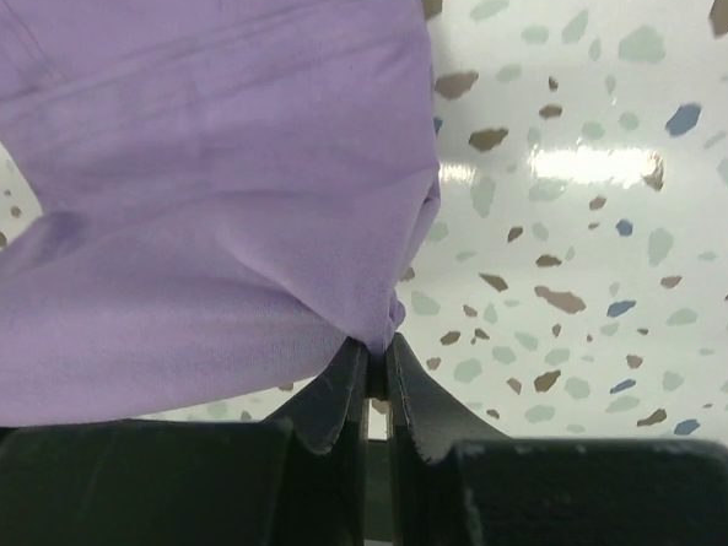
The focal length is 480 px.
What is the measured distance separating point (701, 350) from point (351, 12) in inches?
10.43

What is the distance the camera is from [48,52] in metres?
0.257

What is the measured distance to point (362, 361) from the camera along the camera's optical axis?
11.6 cm

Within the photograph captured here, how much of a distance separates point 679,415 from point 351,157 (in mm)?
259

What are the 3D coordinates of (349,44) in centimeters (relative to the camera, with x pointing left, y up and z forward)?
(0.7, 10.6, 22.5)

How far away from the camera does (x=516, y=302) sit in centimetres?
27.9

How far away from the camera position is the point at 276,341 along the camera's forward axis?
164mm

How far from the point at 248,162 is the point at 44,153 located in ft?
0.423

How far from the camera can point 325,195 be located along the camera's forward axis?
0.257m

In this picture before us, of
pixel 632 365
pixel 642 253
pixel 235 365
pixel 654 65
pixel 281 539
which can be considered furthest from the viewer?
pixel 632 365

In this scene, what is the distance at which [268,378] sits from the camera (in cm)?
17.3

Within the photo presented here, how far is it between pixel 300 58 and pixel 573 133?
13.6cm

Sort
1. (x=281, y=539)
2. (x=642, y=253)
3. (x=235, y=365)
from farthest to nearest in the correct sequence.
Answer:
(x=642, y=253)
(x=235, y=365)
(x=281, y=539)

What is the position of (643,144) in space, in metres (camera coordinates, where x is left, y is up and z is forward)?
(-0.135, 0.062, 0.228)

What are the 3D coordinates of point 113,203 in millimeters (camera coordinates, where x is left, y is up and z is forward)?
(146, 41, 287)

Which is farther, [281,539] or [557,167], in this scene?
[557,167]

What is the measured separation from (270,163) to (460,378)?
0.583ft

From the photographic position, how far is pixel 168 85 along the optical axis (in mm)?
251

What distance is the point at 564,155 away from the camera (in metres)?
0.237

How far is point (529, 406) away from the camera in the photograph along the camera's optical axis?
312mm

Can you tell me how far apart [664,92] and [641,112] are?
0.039 ft

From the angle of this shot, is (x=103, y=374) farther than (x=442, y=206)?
No

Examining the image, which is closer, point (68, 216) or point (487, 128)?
point (487, 128)
